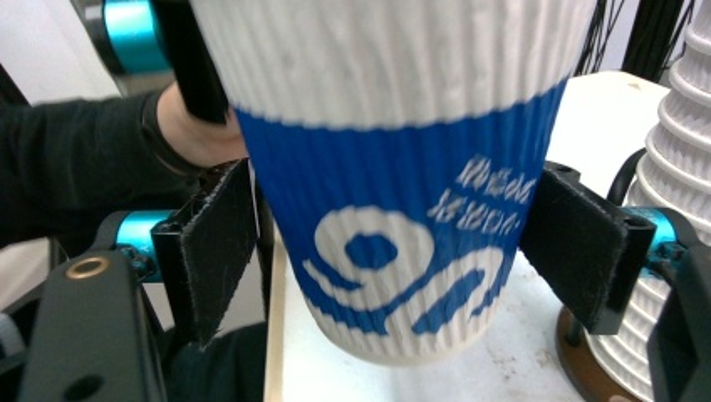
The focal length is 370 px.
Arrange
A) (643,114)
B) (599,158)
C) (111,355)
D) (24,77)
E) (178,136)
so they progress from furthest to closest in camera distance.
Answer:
1. (24,77)
2. (643,114)
3. (599,158)
4. (178,136)
5. (111,355)

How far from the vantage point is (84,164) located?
10.60 inches

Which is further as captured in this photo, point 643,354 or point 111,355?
point 643,354

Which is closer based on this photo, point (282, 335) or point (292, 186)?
point (292, 186)

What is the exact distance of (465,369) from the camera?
9.10 inches

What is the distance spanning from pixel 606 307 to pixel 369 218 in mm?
55

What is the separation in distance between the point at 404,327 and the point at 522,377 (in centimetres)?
17.1

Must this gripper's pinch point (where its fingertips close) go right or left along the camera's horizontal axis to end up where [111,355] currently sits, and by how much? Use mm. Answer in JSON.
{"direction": "left", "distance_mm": 40}

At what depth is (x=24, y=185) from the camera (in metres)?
0.271

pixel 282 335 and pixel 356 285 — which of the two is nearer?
pixel 356 285

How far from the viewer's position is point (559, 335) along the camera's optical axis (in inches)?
9.10

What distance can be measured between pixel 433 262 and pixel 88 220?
331mm

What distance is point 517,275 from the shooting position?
0.938 feet

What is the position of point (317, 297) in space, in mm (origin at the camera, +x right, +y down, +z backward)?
(-11, 27, -102)

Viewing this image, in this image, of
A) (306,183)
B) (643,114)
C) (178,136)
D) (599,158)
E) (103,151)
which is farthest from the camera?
(643,114)

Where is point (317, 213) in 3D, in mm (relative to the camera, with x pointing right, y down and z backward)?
(-8, 3, -82)

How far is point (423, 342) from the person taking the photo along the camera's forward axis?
10.0 cm

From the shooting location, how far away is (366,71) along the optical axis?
0.202ft

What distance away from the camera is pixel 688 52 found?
0.132 meters

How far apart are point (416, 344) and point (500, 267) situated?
0.032 metres

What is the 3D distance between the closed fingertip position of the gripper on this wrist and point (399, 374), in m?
0.163

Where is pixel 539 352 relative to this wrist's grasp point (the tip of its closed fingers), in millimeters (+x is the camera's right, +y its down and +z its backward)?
(109, 91, -121)

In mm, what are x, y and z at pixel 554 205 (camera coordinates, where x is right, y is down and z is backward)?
(50, 1, -92)

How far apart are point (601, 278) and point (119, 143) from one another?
28.9cm

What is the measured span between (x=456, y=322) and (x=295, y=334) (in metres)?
0.197

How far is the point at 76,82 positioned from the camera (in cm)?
205.8

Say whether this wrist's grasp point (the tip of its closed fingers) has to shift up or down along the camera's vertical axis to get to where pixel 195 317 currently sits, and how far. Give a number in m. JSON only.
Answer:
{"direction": "down", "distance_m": 0.017}
